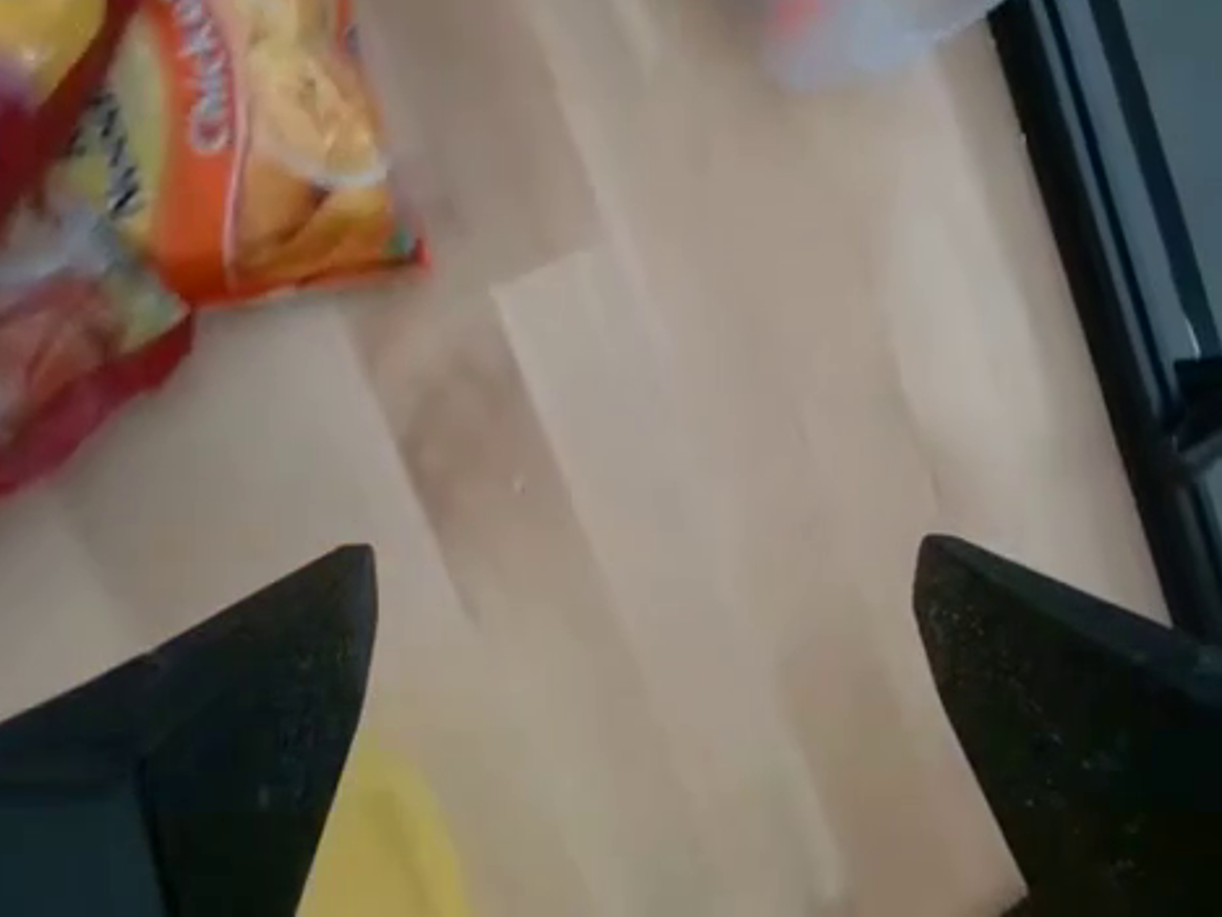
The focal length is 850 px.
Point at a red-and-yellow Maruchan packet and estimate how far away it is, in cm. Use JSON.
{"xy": [228, 158], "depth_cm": 22.0}
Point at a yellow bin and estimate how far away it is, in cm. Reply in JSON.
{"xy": [385, 868], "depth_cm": 26.8}
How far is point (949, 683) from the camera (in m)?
0.097
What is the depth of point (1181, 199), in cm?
160.5
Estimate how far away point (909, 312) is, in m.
0.334
